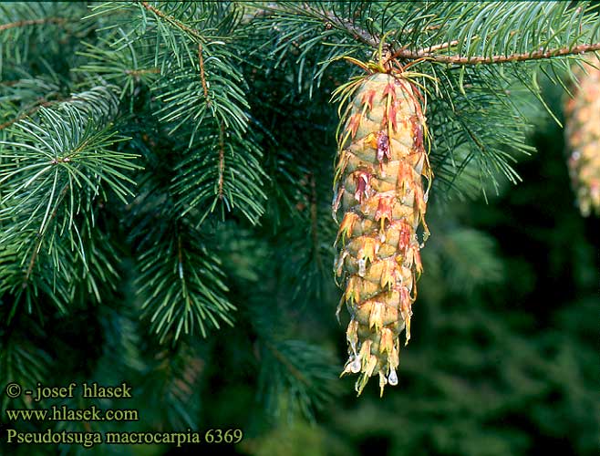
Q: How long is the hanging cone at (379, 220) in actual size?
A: 150 mm
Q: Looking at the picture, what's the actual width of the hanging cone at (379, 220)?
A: 43 mm
